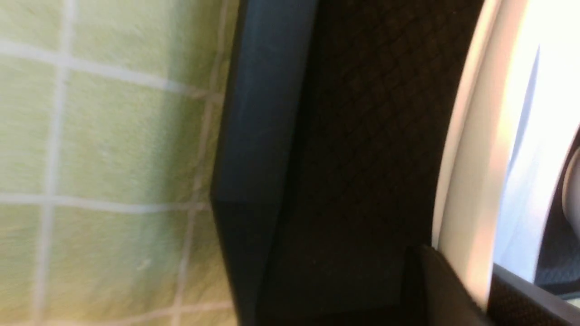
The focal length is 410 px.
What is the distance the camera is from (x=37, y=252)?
4.74 inches

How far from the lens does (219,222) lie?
0.123 metres

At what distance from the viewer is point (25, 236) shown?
11.8cm

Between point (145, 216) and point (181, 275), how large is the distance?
2.8 cm

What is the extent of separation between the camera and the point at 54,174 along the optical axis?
11.8 cm

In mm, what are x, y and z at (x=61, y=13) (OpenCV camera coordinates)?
(-62, -42, 110)

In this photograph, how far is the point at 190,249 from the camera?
15.0 centimetres

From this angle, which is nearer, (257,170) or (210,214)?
(257,170)

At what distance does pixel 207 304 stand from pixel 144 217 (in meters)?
0.045

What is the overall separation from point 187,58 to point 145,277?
7.6 centimetres

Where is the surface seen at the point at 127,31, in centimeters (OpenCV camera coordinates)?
(-4.8, -4.0, 12.0)

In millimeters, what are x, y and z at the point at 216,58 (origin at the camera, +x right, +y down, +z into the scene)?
(-25, -37, 138)

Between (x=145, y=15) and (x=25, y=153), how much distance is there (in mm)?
52

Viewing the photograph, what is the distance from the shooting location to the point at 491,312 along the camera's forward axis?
87 millimetres

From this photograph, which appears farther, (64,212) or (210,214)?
(210,214)

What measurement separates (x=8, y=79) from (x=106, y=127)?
27 mm

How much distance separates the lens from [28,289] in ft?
0.397

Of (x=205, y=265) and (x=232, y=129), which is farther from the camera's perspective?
(x=205, y=265)

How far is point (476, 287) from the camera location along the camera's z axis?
0.290 feet

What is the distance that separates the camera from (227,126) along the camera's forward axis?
0.117 meters

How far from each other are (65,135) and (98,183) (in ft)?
0.056
